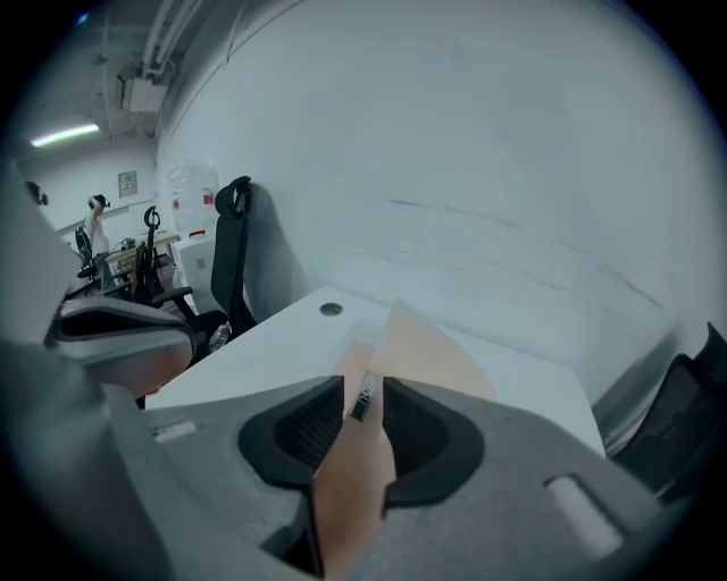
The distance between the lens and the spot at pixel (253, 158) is 55.2 cm.
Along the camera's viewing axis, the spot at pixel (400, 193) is 39.9 cm out.
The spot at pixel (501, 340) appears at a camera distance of 41.1 cm.
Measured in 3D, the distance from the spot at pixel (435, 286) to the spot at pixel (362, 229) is 26.2 cm.
